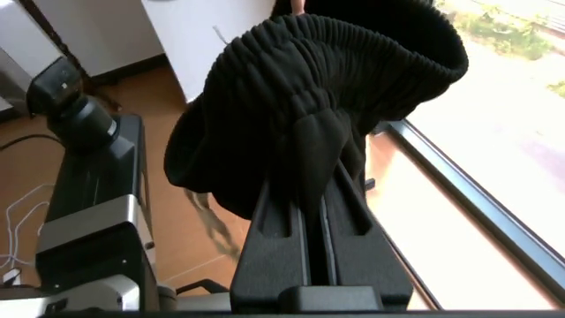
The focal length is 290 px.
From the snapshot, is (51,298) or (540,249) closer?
(51,298)

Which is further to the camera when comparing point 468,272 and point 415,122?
point 415,122

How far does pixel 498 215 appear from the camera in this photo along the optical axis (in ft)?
3.693

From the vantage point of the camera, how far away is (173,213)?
144.1cm

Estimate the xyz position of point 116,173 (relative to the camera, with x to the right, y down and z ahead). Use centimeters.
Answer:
(-26.6, 2.2, 45.9)

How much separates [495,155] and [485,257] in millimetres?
434

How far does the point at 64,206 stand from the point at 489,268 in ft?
4.248

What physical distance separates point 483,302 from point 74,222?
1215 mm

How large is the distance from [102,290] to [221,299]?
610 mm

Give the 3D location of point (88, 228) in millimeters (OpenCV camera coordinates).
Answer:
(-273, 98, 402)

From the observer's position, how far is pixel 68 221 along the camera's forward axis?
1.366 ft

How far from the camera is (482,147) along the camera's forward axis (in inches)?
48.61

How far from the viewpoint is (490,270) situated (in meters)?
1.019

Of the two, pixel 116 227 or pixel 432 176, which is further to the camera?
pixel 432 176

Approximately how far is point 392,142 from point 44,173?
206.2 centimetres

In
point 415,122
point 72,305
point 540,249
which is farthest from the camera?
point 415,122

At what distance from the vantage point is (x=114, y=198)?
429mm

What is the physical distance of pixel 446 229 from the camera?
114.3 cm

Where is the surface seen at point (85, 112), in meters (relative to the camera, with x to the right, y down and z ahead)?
(-0.311, -0.076, 0.450)

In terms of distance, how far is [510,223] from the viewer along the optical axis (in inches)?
43.29

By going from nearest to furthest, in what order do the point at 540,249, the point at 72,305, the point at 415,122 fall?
the point at 72,305
the point at 540,249
the point at 415,122

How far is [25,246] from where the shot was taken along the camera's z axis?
1411mm

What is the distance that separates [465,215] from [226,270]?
103.1 centimetres
